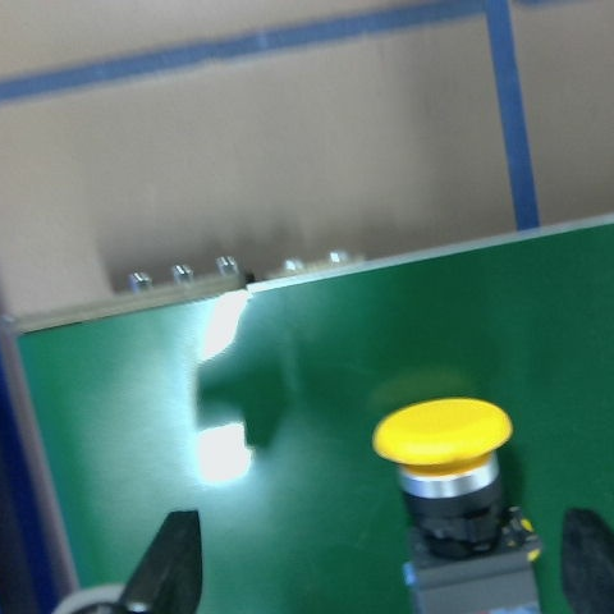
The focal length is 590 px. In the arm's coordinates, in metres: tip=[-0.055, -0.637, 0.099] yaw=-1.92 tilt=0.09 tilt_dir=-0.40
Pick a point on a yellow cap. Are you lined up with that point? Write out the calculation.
Yellow cap: pixel (441, 435)
Going straight down, the gripper lands at: (379, 481)
Offset right in the image ~ 0.019 m
Offset up in the image ~ 0.018 m
Image right, in the arm's axes = (cos(yaw), sin(yaw)) = (cos(-1.92), sin(-1.92)) = (-0.342, -0.940)
Image up, in the arm's axes = (-sin(yaw), cos(yaw)) = (0.940, -0.342)
Move = offset right * image right + offset up * image up = 0.019 * (-0.342, -0.940) + 0.018 * (0.940, -0.342) = (0.010, -0.024) m
Target = tip + move = (-0.055, -0.637) + (0.010, -0.024) = (-0.045, -0.661) m
Distance to move = sqrt(0.010**2 + (-0.024)**2) = 0.026 m
Lined up (within 0.02 m)? 0.026 >= 0.02, so no
